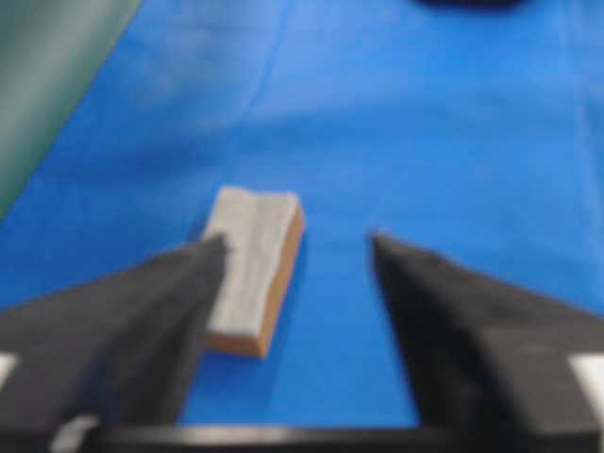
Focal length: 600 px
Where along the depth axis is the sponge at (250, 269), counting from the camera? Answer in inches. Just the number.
13.9
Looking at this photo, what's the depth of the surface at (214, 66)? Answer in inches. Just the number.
21.6
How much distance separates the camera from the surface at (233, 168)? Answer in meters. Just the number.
0.459
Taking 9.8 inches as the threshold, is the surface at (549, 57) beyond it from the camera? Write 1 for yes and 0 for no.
1
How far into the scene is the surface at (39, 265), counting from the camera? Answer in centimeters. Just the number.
41.2
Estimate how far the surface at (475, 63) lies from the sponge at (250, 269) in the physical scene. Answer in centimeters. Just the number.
29.2
